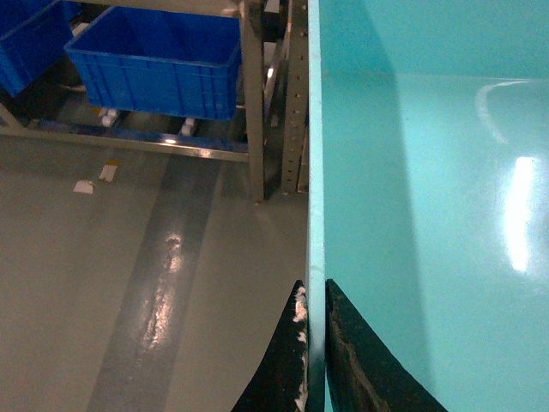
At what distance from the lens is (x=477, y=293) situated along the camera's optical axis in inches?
6.93

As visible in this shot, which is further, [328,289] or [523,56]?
[523,56]

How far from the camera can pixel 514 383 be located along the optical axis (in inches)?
6.33

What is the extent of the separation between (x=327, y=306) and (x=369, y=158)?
0.141 meters

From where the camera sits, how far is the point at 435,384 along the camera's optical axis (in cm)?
16.0

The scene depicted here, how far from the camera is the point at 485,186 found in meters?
0.200

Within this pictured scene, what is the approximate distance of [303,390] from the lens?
0.204 feet

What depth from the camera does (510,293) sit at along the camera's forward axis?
0.176m

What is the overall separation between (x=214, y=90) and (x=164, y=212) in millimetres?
465

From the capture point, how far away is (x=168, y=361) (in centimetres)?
91.5

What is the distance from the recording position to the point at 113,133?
0.997 m

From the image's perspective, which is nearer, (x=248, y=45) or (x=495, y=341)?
(x=495, y=341)

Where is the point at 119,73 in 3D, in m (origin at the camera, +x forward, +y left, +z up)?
(0.854, 0.399, 0.347)

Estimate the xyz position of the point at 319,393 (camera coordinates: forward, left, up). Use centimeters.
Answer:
(8.1, -0.9, -4.3)

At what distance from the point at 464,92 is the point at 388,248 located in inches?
4.71

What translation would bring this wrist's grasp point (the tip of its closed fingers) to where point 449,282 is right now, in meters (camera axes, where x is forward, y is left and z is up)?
(0.078, -0.079, -0.014)

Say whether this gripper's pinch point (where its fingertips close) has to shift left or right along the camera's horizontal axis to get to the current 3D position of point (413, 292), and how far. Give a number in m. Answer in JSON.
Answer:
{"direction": "right", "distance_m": 0.059}

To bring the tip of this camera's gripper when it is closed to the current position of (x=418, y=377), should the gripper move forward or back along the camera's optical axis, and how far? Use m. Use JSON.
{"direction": "forward", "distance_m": 0.061}

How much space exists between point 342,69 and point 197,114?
0.753 m

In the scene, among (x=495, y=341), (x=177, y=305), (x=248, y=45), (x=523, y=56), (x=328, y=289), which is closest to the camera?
(x=328, y=289)

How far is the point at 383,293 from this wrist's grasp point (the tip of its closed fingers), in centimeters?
8.8

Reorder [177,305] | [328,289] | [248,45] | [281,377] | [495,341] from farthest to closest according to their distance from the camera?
[177,305]
[248,45]
[495,341]
[328,289]
[281,377]

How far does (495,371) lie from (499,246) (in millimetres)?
64

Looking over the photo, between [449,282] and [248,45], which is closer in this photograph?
[449,282]

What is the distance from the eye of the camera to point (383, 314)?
0.561 ft

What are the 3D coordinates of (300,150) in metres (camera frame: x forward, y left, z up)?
(0.902, -0.052, 0.163)
